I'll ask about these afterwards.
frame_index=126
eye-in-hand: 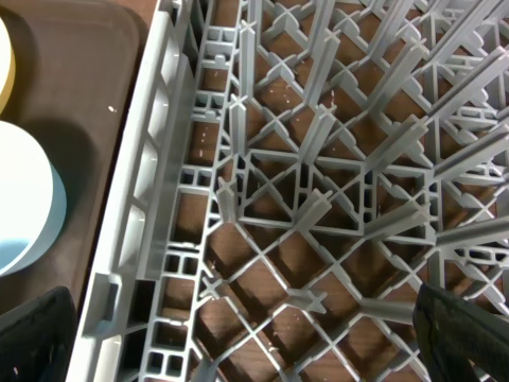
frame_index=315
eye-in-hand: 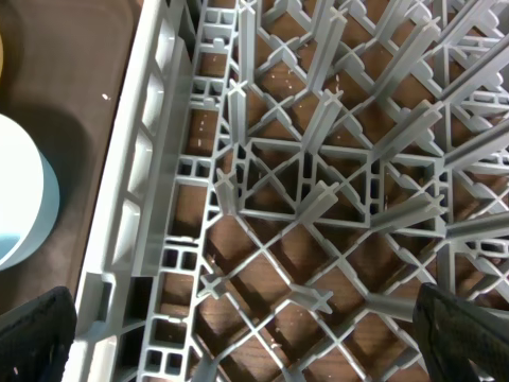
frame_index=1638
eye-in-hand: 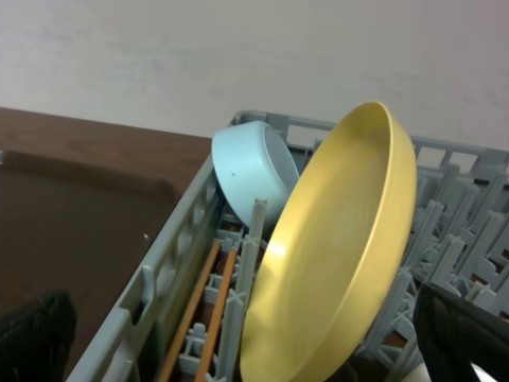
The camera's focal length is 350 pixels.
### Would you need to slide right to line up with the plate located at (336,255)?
Yes.

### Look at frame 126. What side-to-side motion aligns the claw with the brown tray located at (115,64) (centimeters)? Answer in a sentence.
Measured left/right from the fingertips, the brown tray located at (115,64) sits 11.5 centimeters left.

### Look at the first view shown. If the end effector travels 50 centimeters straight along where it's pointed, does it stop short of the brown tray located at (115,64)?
No.

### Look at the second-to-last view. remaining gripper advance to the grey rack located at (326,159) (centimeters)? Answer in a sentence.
In the gripper's forward direction, the gap from the tips to the grey rack located at (326,159) measures 17.9 centimeters.

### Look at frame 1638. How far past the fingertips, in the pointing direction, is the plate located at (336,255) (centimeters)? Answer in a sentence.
The gripper's remaining advance to be level with the plate located at (336,255) is 12.5 centimeters.

